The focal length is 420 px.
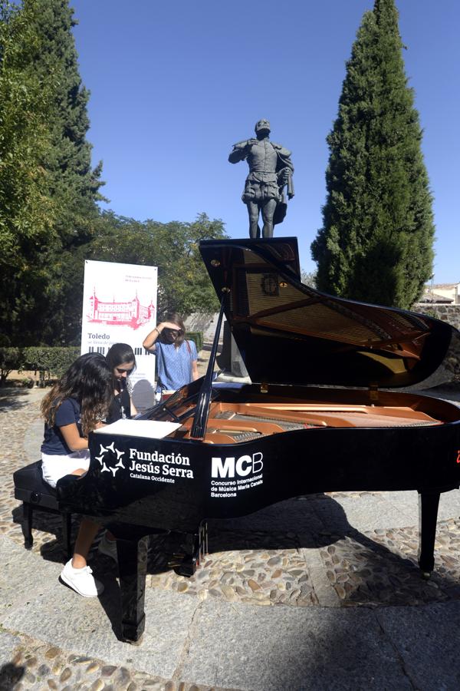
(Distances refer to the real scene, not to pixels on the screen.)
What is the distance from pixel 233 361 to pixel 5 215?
196 inches

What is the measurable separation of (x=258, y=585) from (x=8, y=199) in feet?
18.9

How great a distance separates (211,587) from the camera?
8.78 ft

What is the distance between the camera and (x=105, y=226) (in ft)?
45.5

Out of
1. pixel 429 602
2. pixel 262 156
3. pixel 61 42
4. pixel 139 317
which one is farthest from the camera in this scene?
pixel 61 42

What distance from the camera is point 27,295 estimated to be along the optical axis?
461 inches

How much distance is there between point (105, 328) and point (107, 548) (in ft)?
15.1

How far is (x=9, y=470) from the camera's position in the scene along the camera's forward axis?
4.79 m

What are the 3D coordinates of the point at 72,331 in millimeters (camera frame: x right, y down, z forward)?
(-4947, -445, 13297)

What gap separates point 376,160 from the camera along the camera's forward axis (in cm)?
1284

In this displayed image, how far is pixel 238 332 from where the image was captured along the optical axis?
3549 millimetres

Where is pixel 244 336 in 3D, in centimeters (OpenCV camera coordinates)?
(13, -8, 362)

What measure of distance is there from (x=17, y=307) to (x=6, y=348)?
5.91 ft

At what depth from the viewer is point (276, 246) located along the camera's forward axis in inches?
94.1

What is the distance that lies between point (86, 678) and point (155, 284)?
5958 mm

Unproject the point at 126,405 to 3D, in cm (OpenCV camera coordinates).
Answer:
(-92, 53, 376)

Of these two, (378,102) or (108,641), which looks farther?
(378,102)

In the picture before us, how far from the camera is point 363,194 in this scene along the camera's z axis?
13.0 m

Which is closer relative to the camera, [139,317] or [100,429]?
[100,429]

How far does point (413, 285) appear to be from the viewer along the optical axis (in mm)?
13133

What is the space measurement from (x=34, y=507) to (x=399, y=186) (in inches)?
516

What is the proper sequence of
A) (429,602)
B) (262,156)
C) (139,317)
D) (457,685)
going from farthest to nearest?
(262,156), (139,317), (429,602), (457,685)

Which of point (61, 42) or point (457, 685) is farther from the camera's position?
point (61, 42)
